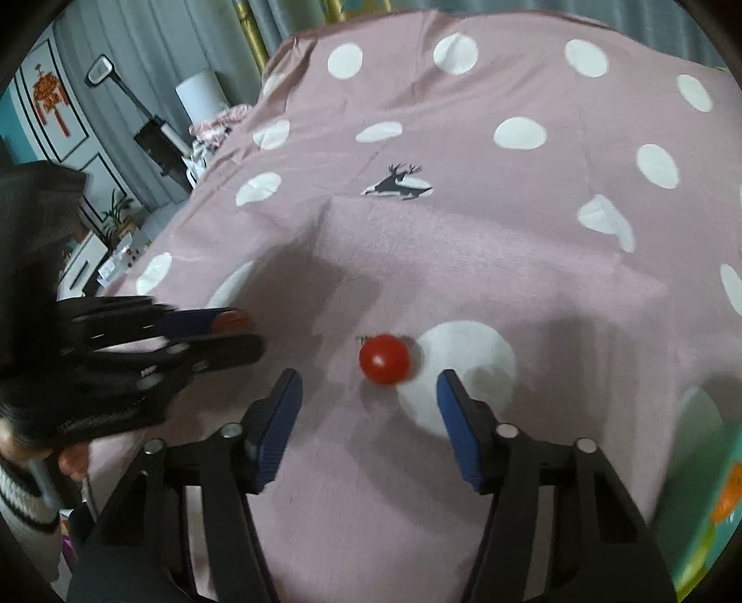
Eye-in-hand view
How wide should I open the fingers to get around the round red tomato located at column 385, row 361? Answer in inches. approximately 1.1 inches
the depth at the round fruit located at column 233, row 321? Answer in inches. approximately 6.2 inches
How far from the camera would you say the round red tomato located at column 385, row 361 is? Answer in inches. approximately 5.8 inches
